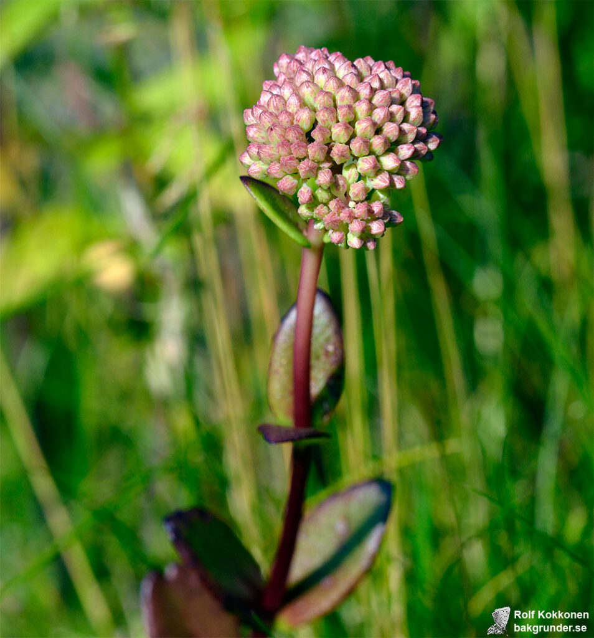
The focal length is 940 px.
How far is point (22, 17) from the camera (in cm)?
25.4
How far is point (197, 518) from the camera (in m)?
0.207
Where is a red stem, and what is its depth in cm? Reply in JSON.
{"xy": [300, 419], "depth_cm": 19.1}
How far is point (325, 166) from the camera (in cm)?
17.2
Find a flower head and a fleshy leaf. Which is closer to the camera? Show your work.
Flower head: pixel (339, 140), depth ~ 17.0 cm
Fleshy leaf: pixel (335, 550), depth ~ 21.4 cm
Comparison: 17.0 < 21.4
Closer: flower head
